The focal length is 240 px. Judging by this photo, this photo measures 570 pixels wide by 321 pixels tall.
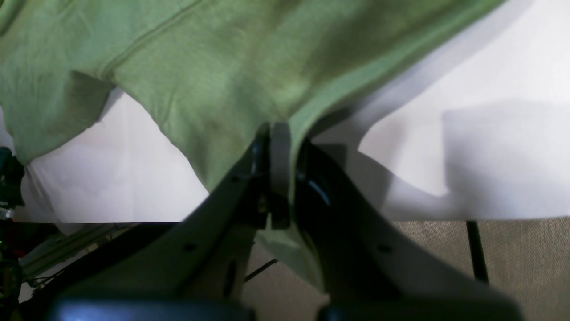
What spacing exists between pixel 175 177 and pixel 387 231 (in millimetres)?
173

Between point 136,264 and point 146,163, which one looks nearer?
point 136,264

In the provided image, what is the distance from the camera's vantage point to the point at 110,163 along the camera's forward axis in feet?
0.810

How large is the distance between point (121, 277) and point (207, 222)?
0.86 inches

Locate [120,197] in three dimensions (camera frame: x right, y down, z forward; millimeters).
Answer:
(-181, 40, 266)

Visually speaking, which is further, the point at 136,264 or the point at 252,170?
the point at 252,170

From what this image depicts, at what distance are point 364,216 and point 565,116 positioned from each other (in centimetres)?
6.5

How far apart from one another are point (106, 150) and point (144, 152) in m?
0.068

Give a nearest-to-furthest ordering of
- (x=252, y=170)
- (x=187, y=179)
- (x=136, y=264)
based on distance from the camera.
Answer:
(x=136, y=264)
(x=252, y=170)
(x=187, y=179)

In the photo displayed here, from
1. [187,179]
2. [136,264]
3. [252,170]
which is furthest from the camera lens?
[187,179]

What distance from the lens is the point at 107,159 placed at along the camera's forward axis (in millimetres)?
246

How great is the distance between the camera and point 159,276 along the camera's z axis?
0.158 feet

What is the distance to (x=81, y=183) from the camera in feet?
1.032

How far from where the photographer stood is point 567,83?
0.066m

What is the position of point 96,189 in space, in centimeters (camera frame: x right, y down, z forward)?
(-23.0, 3.4, 29.4)

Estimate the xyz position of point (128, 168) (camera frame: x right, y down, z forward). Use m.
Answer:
(-0.149, 0.007, 0.230)

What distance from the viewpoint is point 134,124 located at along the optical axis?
0.647 feet

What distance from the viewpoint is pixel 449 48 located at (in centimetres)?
7.8

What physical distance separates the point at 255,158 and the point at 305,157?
1.9 centimetres

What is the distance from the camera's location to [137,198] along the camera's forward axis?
24.3 centimetres

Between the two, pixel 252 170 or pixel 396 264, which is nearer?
pixel 396 264

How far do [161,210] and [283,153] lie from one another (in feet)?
0.600

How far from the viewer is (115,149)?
23.1 cm
